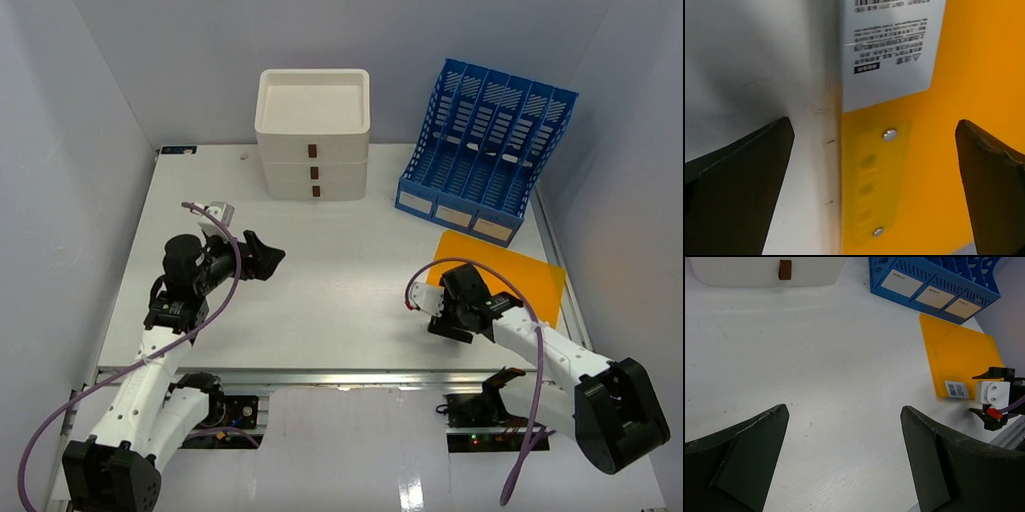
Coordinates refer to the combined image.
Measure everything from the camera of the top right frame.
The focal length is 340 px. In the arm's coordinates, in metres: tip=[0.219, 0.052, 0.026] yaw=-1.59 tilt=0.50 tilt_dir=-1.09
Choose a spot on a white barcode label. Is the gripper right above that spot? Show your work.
White barcode label: at (891, 13)
Where the gripper would land: (865, 112)
Gap right in the picture ≈ 0.009 m
Gap up in the picture ≈ 0.050 m
Picture right, in the arm's axes = (cos(yaw), sin(yaw)) = (cos(-1.59), sin(-1.59)) = (-0.019, -1.000)
Picture up, in the arm's axes = (-sin(yaw), cos(yaw)) = (1.000, -0.019)
Move = gap right × picture right + gap up × picture up = 0.009 × (-0.019, -1.000) + 0.050 × (1.000, -0.019) = (0.050, -0.010) m
Target = tip + move = (0.219, 0.052) + (0.050, -0.010) = (0.269, 0.042) m
Length of the move = √(0.050² + (-0.010)²) = 0.051 m
Lined up (within 0.02 m)? 0.051 ≥ 0.02, so no
